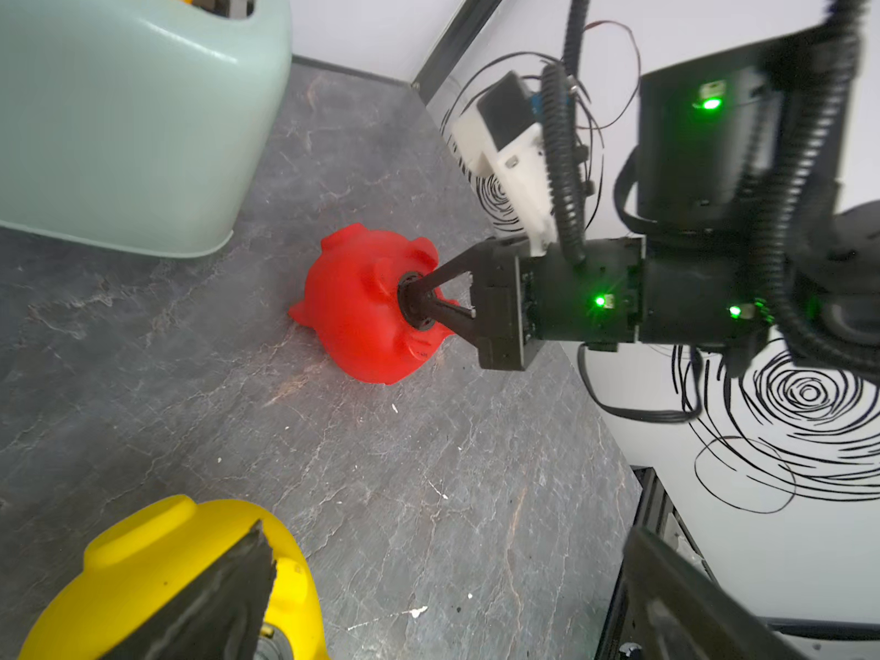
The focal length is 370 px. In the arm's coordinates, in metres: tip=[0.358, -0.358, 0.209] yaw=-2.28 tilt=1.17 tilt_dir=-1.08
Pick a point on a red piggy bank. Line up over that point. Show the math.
Red piggy bank: pixel (348, 308)
Going straight down, the gripper lands at: (300, 559)
Error right in the image ~ 0.014 m
Error up in the image ~ 0.144 m
Image right, in the arm's axes = (cos(yaw), sin(yaw)) = (cos(-2.28), sin(-2.28)) = (-0.651, -0.759)
Image up, in the arm's axes = (-sin(yaw), cos(yaw)) = (0.759, -0.651)
Move = error right * image right + error up * image up = 0.014 * (-0.651, -0.759) + 0.144 * (0.759, -0.651) = (0.100, -0.104) m
New position = tip + move = (0.358, -0.358) + (0.100, -0.104) = (0.458, -0.462) m
Length of the move = sqrt(0.100**2 + (-0.104)**2) = 0.144 m
Lined up to begin with (within 0.02 m)? 0.144 >= 0.02, so no
